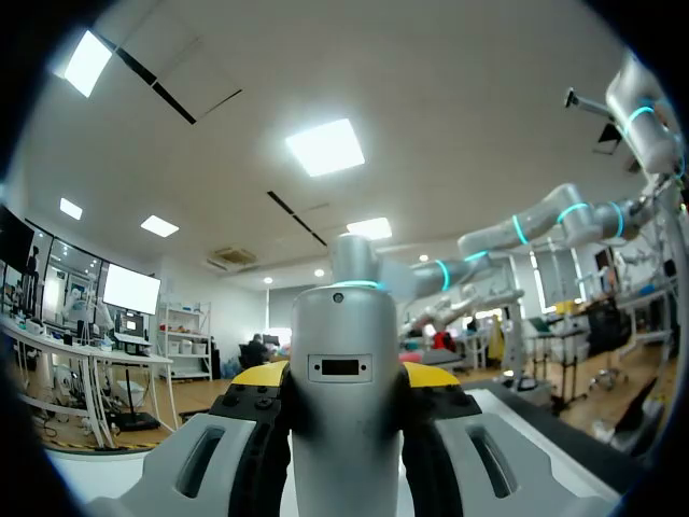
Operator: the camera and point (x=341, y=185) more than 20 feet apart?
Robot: no
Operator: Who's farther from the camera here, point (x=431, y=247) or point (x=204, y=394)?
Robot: point (x=431, y=247)
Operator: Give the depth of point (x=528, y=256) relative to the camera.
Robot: approximately 14.4 feet
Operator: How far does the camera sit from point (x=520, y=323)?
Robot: approximately 5.8 feet
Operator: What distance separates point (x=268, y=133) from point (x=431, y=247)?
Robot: approximately 11.3 feet
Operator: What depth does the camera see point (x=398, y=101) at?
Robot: approximately 4.9 feet
